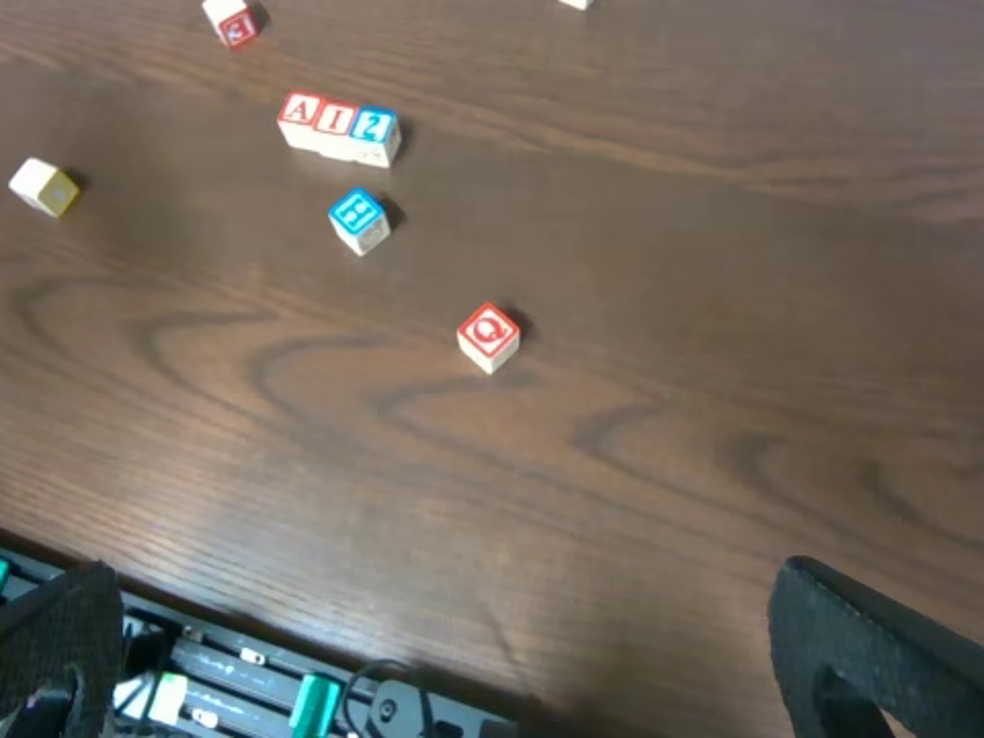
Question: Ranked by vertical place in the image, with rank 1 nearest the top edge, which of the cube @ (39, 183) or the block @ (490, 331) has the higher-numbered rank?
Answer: the block

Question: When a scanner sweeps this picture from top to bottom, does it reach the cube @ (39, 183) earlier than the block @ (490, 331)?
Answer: yes

